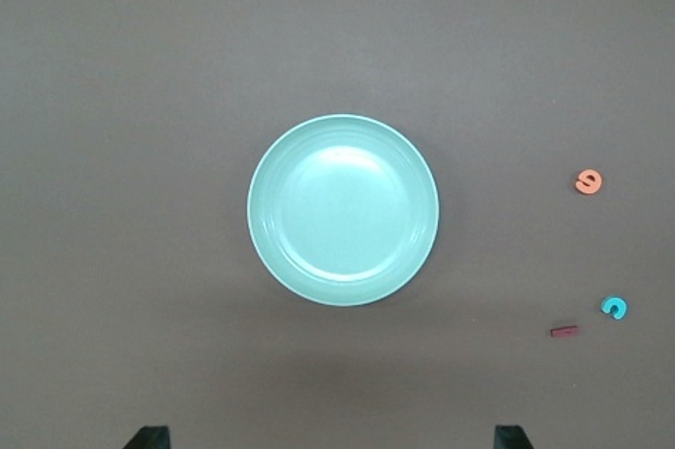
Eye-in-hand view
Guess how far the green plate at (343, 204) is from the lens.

The depth is 580 millimetres.

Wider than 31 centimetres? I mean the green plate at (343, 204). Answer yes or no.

No

